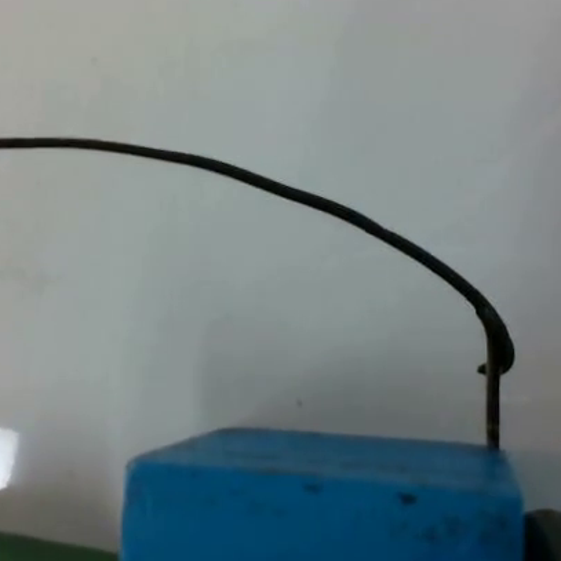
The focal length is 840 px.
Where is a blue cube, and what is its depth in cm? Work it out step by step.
Location: (272, 541)
Edges: (123, 540), (523, 540)
Size in pixels = 523 - 123 = 400 px
True size ~ 4.6 cm
Distance = focal length * true size / size in pixels = 840 * 4.6 / 400 = 9.7 cm
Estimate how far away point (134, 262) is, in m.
0.162
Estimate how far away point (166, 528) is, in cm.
10.0
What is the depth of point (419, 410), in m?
0.149
